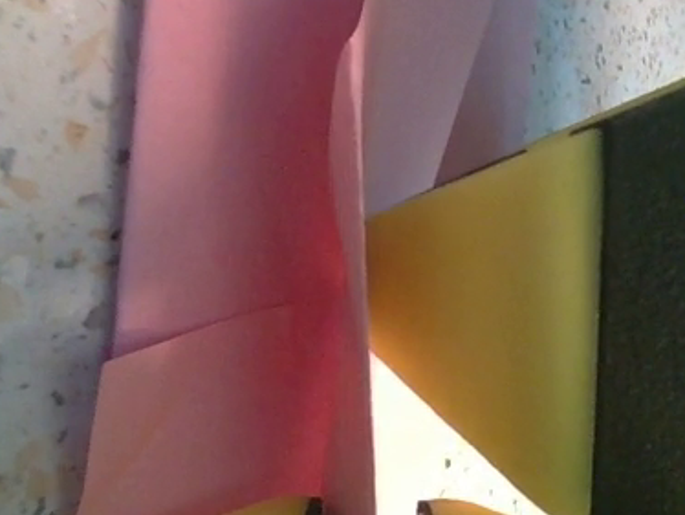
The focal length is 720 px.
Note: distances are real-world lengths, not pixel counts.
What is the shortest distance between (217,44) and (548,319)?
0.050 m

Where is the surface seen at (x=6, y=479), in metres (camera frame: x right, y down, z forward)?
(-0.033, 0.022, 0.071)

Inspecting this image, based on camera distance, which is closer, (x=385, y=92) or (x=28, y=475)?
(x=28, y=475)

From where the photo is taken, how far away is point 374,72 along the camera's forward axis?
105mm

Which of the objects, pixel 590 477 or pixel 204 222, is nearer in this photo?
pixel 590 477

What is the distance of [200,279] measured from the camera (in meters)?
0.086

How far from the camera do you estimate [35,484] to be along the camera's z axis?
0.073 meters

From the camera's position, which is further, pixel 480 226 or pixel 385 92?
pixel 385 92

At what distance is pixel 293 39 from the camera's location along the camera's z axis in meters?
0.093

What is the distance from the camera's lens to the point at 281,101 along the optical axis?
0.092m

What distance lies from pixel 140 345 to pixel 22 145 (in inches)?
0.98

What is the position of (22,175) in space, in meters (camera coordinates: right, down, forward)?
(-0.031, -0.008, 0.070)

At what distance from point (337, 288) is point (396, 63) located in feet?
0.121

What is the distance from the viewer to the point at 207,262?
0.282ft

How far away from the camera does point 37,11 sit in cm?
6.9

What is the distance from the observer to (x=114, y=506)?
0.080m

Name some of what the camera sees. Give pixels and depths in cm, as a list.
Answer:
- paper (235, 197): 8.8 cm

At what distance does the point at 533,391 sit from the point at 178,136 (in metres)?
0.048
